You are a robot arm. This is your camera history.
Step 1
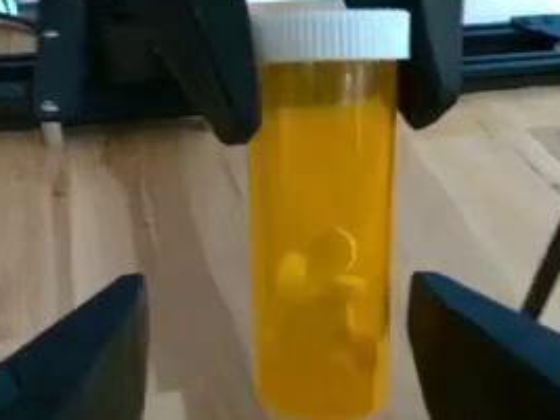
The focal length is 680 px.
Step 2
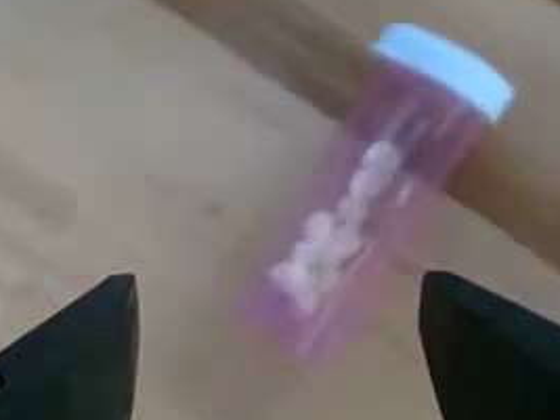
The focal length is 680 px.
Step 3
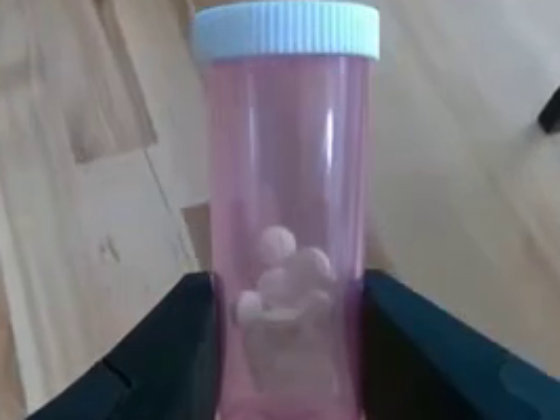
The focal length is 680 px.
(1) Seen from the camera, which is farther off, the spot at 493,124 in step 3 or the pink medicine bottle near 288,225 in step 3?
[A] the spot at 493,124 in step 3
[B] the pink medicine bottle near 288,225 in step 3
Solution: A
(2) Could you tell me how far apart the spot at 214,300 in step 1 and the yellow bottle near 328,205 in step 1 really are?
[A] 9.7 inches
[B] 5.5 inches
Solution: A
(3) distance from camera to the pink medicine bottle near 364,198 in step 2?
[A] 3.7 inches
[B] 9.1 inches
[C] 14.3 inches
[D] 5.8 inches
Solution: D
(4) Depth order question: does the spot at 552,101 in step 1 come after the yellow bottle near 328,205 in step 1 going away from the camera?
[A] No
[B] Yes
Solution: B
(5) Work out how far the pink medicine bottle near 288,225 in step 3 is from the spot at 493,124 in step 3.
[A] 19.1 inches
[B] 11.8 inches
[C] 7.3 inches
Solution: B
